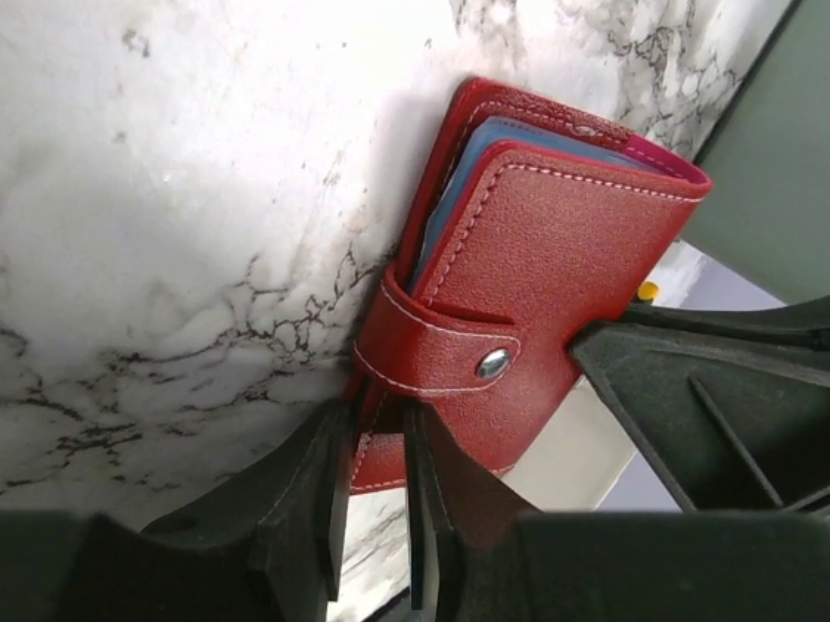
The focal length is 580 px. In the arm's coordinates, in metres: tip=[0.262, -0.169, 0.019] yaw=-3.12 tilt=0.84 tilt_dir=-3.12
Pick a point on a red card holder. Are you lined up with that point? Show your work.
Red card holder: pixel (555, 235)
Going straight down, the gripper lands at: (375, 414)
Gap right in the picture: about 0.041 m
Gap up in the picture: about 0.043 m
Picture right, in the arm's axes = (cos(yaw), sin(yaw)) = (cos(-3.12), sin(-3.12)) = (-1.000, -0.022)
Picture up, in the arm's axes = (-sin(yaw), cos(yaw)) = (0.022, -1.000)
Move = gap right * picture right + gap up * picture up = 0.041 * (-1.000, -0.022) + 0.043 * (0.022, -1.000) = (-0.040, -0.044) m
Goal = tip + move = (0.262, -0.169) + (-0.040, -0.044) = (0.222, -0.213) m
Length of the move = sqrt((-0.040)^2 + (-0.044)^2) = 0.059 m
Lined up (within 0.02 m)? 0.059 >= 0.02, so no
